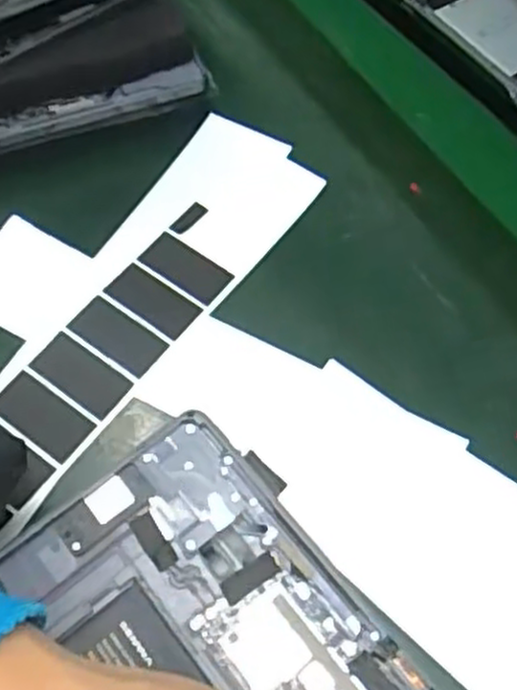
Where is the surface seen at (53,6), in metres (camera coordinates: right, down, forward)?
(-0.113, -0.187, 0.409)

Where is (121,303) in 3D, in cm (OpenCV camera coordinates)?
(-7.2, -2.2, 39.6)

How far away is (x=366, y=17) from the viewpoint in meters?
0.509

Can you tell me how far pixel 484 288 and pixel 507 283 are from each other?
0.046 feet

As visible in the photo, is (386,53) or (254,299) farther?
(386,53)

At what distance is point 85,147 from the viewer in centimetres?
42.7

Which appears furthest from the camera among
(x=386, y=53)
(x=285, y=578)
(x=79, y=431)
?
(x=386, y=53)

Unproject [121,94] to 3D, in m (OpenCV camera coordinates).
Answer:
(-0.080, -0.147, 0.435)

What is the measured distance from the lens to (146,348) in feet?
1.257

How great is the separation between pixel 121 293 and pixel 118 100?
0.401 feet

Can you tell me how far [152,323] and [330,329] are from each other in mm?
94

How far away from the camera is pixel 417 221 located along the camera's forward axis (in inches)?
16.95

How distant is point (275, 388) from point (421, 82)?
0.243 m

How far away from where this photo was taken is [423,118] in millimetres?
475

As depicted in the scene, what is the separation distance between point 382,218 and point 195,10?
0.690ft

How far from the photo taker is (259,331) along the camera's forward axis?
1.293 feet

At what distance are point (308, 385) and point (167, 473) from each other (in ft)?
0.283

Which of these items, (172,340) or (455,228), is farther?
(455,228)

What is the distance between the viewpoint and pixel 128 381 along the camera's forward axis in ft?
1.229

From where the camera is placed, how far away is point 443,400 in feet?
1.231

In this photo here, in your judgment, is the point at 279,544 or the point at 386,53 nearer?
the point at 279,544

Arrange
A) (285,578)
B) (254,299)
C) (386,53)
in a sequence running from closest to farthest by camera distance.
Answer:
(285,578), (254,299), (386,53)

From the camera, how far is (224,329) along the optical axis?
1.285 feet
